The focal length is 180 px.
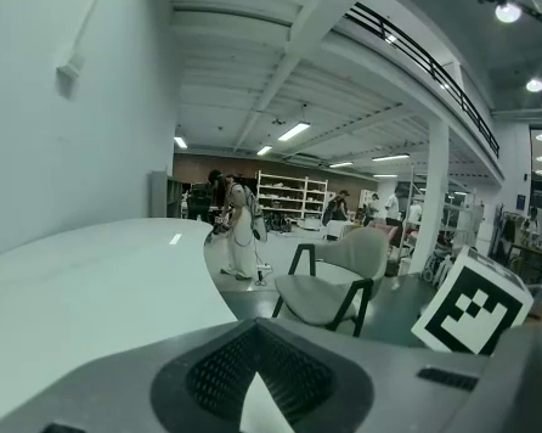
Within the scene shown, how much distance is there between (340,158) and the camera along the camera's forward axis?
5.127 metres

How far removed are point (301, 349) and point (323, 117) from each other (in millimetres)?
4214

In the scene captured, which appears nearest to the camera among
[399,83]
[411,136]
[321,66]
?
[399,83]

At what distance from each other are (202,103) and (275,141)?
2.136 meters

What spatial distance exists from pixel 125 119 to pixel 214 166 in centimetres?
421.9

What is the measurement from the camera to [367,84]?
87.13 inches

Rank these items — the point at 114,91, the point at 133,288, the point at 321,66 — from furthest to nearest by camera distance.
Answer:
the point at 321,66 > the point at 114,91 > the point at 133,288

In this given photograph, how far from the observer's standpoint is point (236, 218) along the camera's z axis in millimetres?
2263

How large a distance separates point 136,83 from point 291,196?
4493mm

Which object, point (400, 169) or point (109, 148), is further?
point (400, 169)

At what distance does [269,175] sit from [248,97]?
2307mm

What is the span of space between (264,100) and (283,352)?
331.8 cm

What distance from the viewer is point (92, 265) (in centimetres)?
26.5

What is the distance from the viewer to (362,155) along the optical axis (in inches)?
191.54

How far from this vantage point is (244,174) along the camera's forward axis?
195.77 inches

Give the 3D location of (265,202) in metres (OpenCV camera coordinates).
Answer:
(-0.148, -0.388, 5.066)

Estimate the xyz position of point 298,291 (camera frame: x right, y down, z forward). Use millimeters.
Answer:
(147, 388, 909)

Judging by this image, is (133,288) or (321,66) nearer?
(133,288)

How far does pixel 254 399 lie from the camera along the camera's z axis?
0.113 m

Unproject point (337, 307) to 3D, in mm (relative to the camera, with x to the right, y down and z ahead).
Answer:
(323, 427, 798)

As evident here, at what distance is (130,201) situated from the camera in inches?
39.23

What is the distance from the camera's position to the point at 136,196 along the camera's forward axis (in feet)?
3.609

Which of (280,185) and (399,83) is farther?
(280,185)
